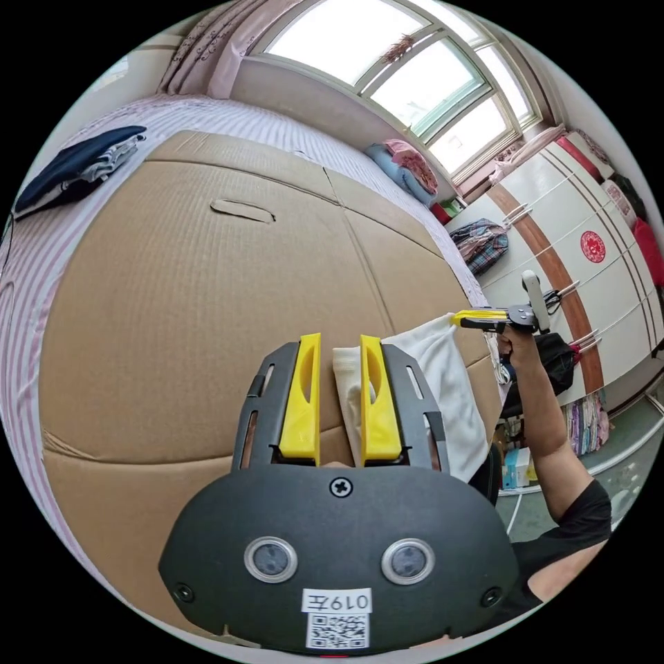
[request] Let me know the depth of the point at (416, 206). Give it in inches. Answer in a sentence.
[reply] Looking through the camera, the point at (416, 206) is about 58.6 in away.
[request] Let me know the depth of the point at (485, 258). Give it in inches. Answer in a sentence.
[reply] Looking through the camera, the point at (485, 258) is about 78.3 in away.
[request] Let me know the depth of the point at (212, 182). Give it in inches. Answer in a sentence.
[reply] Looking through the camera, the point at (212, 182) is about 12.1 in away.
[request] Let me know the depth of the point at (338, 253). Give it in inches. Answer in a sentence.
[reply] Looking through the camera, the point at (338, 253) is about 17.3 in away.
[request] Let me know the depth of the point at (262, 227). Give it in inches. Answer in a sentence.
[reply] Looking through the camera, the point at (262, 227) is about 13.3 in away.
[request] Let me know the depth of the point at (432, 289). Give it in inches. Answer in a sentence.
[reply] Looking through the camera, the point at (432, 289) is about 27.4 in away.
